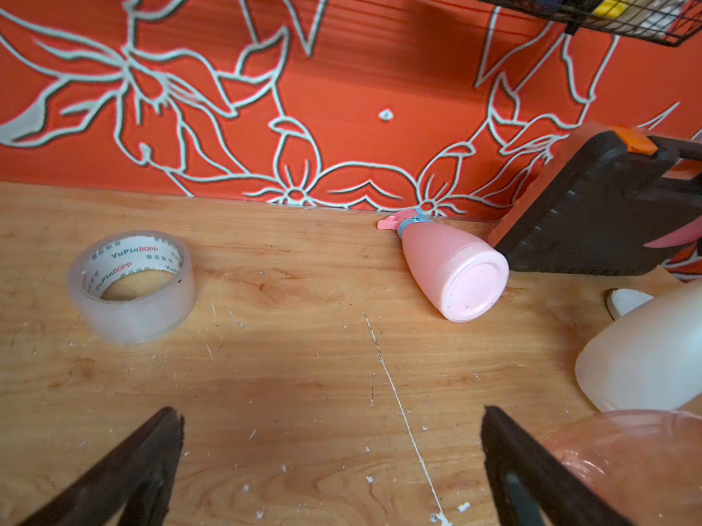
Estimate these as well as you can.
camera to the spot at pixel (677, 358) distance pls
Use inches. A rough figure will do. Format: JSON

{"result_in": 10}

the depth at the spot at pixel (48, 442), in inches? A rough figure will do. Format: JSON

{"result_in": 7}

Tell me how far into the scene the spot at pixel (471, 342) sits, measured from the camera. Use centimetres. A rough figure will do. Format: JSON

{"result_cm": 33}

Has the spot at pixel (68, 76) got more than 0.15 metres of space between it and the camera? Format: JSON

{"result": true}

